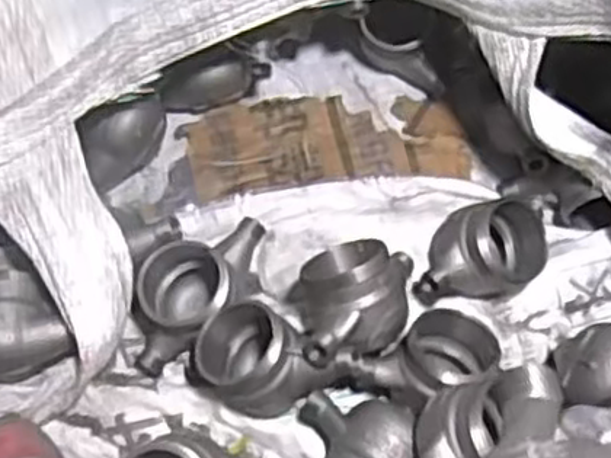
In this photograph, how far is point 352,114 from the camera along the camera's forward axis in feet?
3.253

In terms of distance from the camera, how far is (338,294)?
0.794m

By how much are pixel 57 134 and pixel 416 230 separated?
342 mm

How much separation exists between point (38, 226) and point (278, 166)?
0.255m

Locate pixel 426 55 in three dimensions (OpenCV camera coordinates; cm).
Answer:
(12.7, -18.1, 99.9)

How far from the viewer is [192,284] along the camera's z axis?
0.894 meters

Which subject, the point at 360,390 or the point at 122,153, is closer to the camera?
the point at 360,390

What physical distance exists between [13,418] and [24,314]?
8.8 cm

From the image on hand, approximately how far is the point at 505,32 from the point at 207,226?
332 millimetres

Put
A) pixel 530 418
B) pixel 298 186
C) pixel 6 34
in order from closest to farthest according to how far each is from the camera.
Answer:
pixel 530 418
pixel 6 34
pixel 298 186

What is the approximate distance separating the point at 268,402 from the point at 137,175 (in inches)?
11.63

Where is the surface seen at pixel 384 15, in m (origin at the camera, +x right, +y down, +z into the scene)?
(0.100, -0.271, 1.208)

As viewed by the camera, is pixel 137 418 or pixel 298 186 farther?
pixel 298 186

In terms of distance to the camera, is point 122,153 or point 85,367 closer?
point 85,367

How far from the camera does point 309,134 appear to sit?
989mm

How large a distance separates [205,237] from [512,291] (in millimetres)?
294

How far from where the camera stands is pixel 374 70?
41.36 inches

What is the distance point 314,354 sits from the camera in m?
0.788

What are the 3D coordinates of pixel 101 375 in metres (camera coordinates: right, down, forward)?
(-0.181, 0.130, 0.865)

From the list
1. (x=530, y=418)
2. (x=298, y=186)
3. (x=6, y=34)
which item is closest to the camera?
(x=530, y=418)

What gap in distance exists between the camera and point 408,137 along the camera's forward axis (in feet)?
3.259

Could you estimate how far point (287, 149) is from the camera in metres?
0.984

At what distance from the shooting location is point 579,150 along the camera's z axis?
2.844 ft
